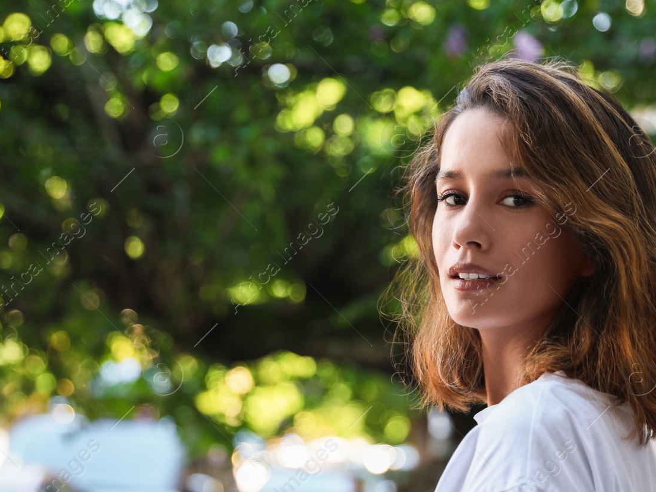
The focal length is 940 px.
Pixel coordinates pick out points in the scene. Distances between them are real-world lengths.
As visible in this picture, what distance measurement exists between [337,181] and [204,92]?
877mm

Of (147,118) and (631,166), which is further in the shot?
(147,118)

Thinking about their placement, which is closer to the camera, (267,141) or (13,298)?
(267,141)

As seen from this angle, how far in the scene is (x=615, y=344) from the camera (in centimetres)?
125

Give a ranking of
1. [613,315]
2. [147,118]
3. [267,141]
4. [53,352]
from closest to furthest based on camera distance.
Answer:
[613,315], [267,141], [147,118], [53,352]

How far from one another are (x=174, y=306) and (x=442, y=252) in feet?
12.9

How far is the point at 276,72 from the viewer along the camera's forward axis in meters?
4.27

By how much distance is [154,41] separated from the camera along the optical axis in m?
3.83

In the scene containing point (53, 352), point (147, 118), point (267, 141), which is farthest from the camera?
point (53, 352)

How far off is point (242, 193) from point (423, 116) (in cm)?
117

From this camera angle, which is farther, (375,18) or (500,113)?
(375,18)

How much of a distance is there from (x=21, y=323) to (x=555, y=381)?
459cm

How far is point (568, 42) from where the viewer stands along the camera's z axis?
12.3ft

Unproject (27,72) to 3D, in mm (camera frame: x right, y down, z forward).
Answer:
(-1513, -875, 4661)

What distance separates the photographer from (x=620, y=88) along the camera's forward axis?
13.6 feet

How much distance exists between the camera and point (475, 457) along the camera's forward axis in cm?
113

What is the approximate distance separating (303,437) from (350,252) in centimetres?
561

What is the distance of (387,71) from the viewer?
412cm

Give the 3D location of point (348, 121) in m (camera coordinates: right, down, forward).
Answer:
(0.11, -0.67, 5.06)

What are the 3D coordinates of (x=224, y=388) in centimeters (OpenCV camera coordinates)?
(-68, 95, 617)

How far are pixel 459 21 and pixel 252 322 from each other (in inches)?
99.1

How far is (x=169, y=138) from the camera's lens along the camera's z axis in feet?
14.4

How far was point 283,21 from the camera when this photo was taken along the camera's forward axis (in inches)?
145
